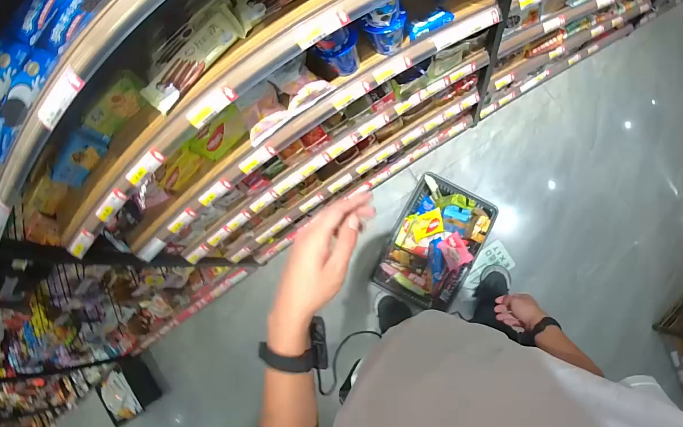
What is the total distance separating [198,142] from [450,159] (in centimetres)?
113.4

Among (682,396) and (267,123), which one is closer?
(267,123)

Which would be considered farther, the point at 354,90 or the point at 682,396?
the point at 682,396

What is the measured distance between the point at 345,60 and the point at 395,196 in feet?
3.125

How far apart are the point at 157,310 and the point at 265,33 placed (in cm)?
161.8

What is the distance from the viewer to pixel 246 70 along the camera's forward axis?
54.8 centimetres

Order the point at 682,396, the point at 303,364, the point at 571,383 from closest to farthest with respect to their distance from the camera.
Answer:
the point at 571,383, the point at 303,364, the point at 682,396

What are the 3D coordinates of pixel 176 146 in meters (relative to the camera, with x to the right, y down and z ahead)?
(-0.324, -0.123, 0.612)

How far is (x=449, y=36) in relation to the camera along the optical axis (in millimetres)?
731

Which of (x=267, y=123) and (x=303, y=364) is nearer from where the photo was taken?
(x=303, y=364)

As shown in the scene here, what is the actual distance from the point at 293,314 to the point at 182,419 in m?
2.097

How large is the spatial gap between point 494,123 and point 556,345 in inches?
49.11

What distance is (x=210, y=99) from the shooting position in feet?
1.840

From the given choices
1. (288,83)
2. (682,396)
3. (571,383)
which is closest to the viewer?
(571,383)

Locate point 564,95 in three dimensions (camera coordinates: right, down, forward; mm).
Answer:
(1094, -605, 1411)

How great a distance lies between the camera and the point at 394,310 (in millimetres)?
1493

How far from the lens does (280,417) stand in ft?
1.207

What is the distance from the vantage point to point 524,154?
146.1cm

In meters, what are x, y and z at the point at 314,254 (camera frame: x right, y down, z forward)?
(-0.031, 0.045, 0.380)

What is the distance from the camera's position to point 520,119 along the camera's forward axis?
1466 millimetres

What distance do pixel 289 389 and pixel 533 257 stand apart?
4.493 ft

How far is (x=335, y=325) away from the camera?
1539 mm

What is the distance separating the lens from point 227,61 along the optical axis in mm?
536
